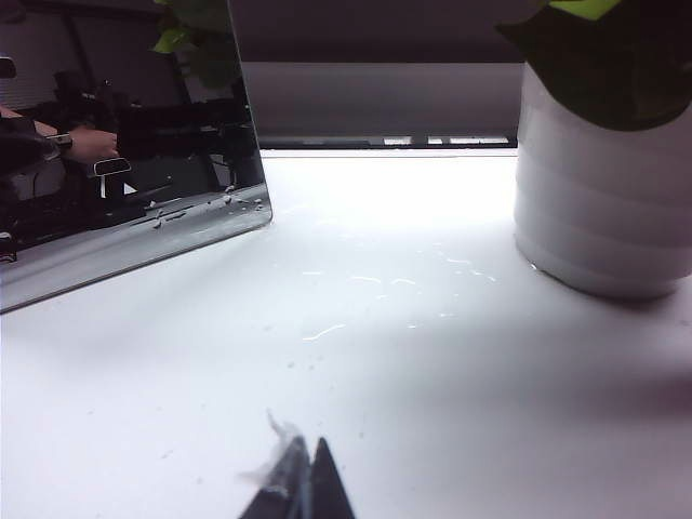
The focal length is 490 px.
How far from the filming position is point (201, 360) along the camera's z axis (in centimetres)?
27.1

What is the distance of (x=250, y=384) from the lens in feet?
0.846

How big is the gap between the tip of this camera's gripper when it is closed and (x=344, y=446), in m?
0.144

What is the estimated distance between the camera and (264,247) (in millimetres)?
355

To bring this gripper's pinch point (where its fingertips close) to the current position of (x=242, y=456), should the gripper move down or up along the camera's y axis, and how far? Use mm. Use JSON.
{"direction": "down", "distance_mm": 52}

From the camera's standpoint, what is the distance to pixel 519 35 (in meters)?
0.180

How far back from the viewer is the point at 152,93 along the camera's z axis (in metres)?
0.297

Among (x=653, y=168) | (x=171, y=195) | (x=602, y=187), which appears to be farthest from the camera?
(x=171, y=195)

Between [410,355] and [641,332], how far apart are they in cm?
13.9

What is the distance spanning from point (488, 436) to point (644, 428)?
3.04 inches

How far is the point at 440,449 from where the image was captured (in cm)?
22.9

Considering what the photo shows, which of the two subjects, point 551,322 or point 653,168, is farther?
point 551,322

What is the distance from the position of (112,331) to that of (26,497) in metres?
0.099

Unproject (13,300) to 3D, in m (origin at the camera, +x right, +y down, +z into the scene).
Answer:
(-0.207, 0.024, 0.298)

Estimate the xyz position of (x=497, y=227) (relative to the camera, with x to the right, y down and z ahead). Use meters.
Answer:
(0.110, -0.026, 0.379)

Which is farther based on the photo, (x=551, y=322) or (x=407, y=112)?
(x=407, y=112)

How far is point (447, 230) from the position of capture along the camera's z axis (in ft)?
1.227

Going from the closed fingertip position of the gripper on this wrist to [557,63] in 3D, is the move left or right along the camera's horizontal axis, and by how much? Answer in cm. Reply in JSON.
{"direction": "right", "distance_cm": 8.2}

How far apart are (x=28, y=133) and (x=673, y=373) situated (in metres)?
0.373

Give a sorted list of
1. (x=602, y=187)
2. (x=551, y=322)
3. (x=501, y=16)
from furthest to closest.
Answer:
(x=501, y=16) > (x=551, y=322) > (x=602, y=187)

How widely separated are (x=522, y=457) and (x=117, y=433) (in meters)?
0.190

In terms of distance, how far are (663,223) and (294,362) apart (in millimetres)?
211

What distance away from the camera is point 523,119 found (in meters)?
0.307

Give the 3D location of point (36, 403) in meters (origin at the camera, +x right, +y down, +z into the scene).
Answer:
(-0.160, 0.072, 0.247)

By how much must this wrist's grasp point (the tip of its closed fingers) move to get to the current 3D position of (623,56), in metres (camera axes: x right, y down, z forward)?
(0.096, -0.104, 0.065)

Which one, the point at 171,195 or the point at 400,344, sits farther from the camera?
the point at 171,195

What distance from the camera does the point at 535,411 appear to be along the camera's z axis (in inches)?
9.71
